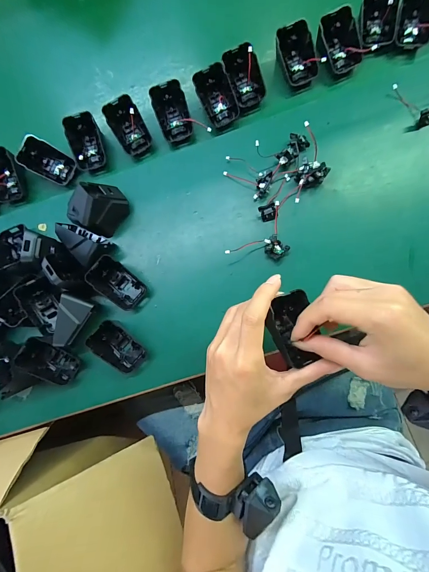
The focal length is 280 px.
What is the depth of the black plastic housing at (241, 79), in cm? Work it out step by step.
Edges: (235, 48), (256, 108)
Physical size: about 8.6 cm
Size in the image = sqrt((256 - 235)^2 + (108 - 48)^2) = 64 px
Distance = focal length * physical size / size in the image = 280 * 8.6 / 64 = 37.6 cm
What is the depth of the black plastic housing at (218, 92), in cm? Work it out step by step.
Edges: (204, 69), (230, 127)
Physical size: about 8.6 cm
Size in the image = sqrt((230 - 204)^2 + (127 - 69)^2) = 64 px
Distance = focal length * physical size / size in the image = 280 * 8.6 / 64 = 37.6 cm
